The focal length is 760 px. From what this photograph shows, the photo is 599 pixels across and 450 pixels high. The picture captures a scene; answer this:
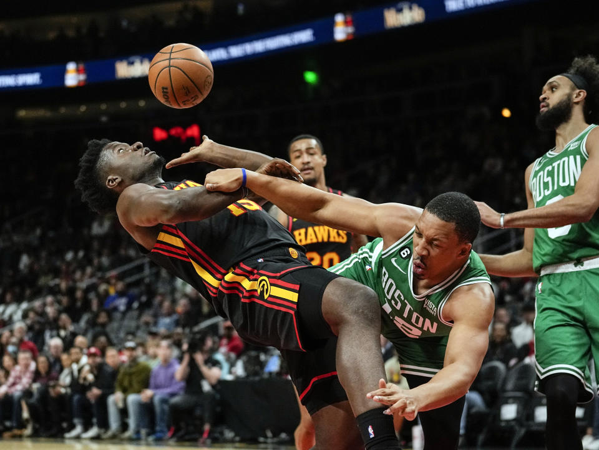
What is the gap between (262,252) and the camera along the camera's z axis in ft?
12.7

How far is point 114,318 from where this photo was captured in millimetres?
15484

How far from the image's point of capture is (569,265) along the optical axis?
4273mm

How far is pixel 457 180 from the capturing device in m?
15.4

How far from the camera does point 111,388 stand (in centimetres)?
1189

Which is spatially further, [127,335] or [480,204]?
[127,335]

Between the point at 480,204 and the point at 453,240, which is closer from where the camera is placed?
the point at 453,240

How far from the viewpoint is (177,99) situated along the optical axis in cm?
466

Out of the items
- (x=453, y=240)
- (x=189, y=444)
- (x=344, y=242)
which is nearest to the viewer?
(x=453, y=240)

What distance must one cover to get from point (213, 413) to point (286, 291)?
737 centimetres

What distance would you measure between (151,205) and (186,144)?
1567cm

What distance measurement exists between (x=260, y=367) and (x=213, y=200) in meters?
7.10

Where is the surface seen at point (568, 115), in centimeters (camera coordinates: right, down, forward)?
(158, -64, 450)

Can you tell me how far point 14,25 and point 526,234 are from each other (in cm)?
2557

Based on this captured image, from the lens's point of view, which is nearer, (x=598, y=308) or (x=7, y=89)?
(x=598, y=308)

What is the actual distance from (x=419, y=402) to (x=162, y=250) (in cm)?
168

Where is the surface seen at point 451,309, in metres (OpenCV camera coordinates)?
(0.69, 0.39, 3.49)

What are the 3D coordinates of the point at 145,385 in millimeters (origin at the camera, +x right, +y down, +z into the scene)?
(-2286, 2388, 11367)

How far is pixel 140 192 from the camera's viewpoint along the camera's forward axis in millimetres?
3924

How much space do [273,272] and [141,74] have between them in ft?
58.7

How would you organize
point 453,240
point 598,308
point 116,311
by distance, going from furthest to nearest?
point 116,311 > point 598,308 > point 453,240

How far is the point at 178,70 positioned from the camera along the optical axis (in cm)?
464

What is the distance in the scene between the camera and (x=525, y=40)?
1797cm
